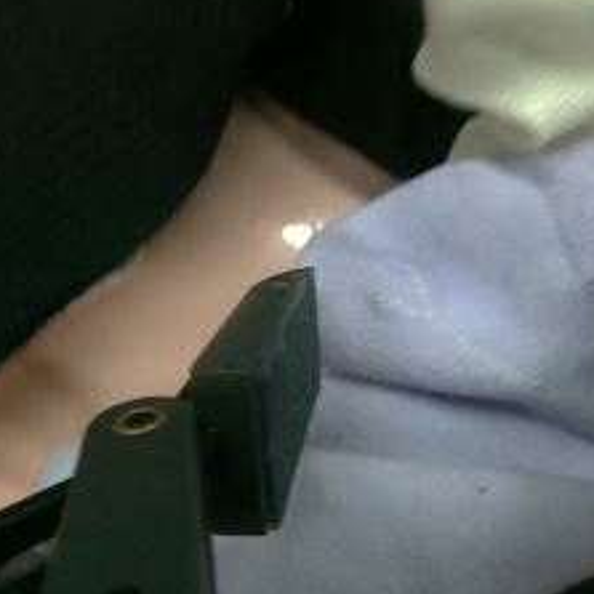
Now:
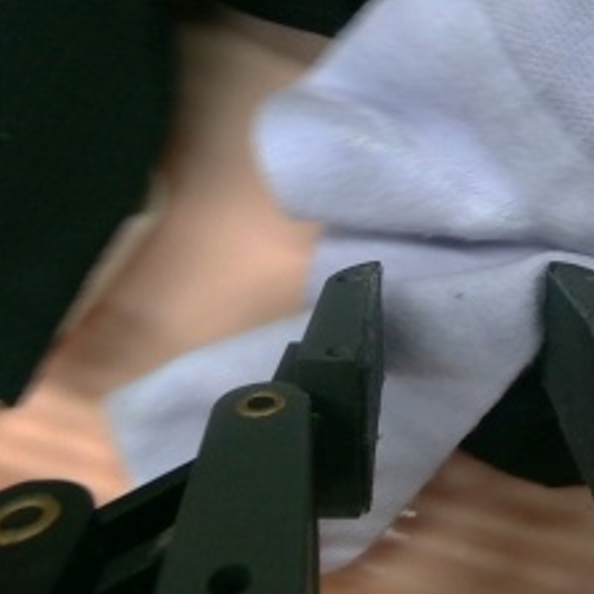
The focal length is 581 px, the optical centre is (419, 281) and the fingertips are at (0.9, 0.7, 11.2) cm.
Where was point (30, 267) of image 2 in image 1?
out of view
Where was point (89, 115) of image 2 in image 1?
[110, 156]
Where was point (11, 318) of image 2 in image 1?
out of view
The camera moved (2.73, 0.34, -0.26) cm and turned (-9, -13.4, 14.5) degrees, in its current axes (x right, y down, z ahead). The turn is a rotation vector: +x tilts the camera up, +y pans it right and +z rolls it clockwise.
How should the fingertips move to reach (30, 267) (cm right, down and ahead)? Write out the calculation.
Match in image 1: out of view, so can't triangulate
Depth by eye ≈ 12.2 cm
Right of the camera = (x - centre x) · depth / focal length = (30 - 419) · 12.2 / 581 = -8.2 cm
Down from the camera = (y - centre y) · depth / focal length = (267 - 281) · 12.2 / 581 = -0.3 cm
From the fingertips = (right, down, depth) - fingertips = (-8.2, -0.3, 12.2) - (0.9, 0.7, 11.2) = (-9.1, -1.0, 1.0) cm
Is that point where the fingertips would close? no
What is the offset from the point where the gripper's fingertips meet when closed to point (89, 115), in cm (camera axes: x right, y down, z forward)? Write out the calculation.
Match in image 1: (110, 156)
Lens distortion: small
Corrected for the turn = (110, 156) rotated by (9, 13.4, -14.5) degrees = (229, 136)
Parallax in x = 229 - 89 = 140 px
Pixels from centre = 229 - 419 = -190 px
Depth = (focal length · move right - pixels from centre · move ahead) / parallax = (581 · 2.73 - (-190) · (-0.26)) / 140 = (1586.13 - 49.4) / 140 = 1536.73 / 140 = 11.0 cm
Right of the camera = (x - centre x) · depth / focal length = (89 - 419) · 11.0 / 581 = -6.2 cm
Down from the camera = (y - centre y) · depth / focal length = (115 - 281) · 11.0 / 581 = -3.1 cm
From the fingertips = (right, down, depth) - fingertips = (-6.2, -3.1, 11.0) - (0.9, 0.7, 11.2) = (-7.1, -3.8, -0.2) cm
Is that point where the fingertips would close? no
